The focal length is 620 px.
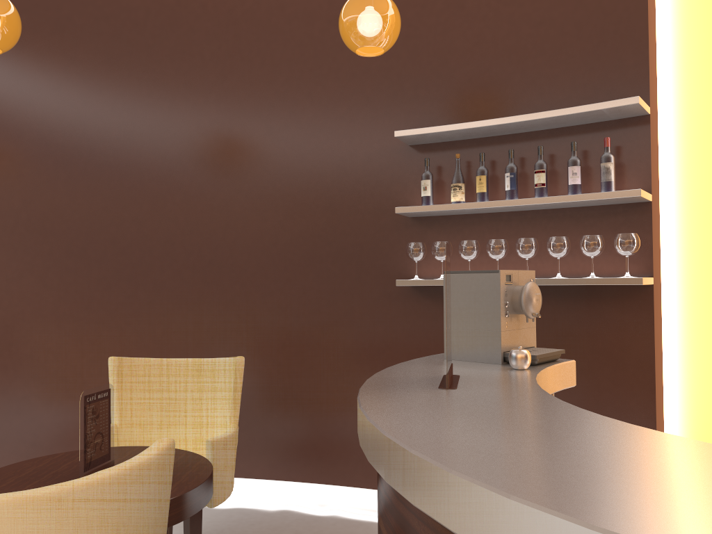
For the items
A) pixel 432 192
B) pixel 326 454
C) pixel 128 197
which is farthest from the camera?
pixel 128 197

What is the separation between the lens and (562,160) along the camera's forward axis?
11.1ft

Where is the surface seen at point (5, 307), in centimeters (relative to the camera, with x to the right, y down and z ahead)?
(-245, 28, 431)

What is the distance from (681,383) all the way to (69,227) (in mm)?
4137

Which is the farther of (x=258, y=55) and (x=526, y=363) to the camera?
(x=258, y=55)

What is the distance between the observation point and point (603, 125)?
10.7ft

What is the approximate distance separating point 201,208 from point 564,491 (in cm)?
365

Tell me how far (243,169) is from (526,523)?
3599 millimetres

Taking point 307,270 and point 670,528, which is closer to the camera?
point 670,528

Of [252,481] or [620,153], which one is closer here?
[620,153]

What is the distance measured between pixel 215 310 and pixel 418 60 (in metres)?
2.09

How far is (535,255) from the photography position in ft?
10.9

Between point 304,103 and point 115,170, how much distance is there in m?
1.42

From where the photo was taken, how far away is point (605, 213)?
3.26 meters

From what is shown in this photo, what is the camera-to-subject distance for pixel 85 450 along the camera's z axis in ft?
7.37

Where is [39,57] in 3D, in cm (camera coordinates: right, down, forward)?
(-223, -148, 435)

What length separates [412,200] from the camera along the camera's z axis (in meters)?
3.80

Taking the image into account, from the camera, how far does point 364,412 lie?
1.43 m

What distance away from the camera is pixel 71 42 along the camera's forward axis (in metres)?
4.33

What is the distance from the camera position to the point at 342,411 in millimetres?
3939

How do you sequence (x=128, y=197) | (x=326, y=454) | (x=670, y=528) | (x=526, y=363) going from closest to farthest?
(x=670, y=528) → (x=526, y=363) → (x=326, y=454) → (x=128, y=197)

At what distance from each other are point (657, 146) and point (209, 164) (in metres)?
2.76

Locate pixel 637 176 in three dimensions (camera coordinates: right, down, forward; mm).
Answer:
(1448, -467, 3174)
